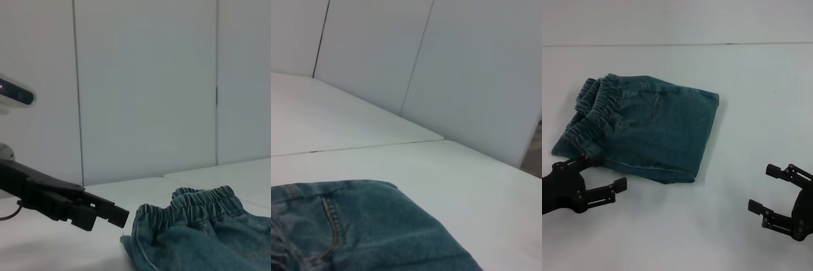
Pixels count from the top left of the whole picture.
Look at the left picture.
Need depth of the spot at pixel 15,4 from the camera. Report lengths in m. 0.763 meters from the camera.
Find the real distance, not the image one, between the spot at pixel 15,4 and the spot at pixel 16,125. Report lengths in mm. Somewhere around 228 millimeters.
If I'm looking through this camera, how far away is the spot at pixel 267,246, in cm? 46.9 centimeters or so.
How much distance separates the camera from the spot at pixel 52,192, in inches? The depth is 17.5 inches.
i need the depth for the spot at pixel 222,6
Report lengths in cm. Approximately 99.3 centimeters.
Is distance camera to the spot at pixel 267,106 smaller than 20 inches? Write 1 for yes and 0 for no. 0
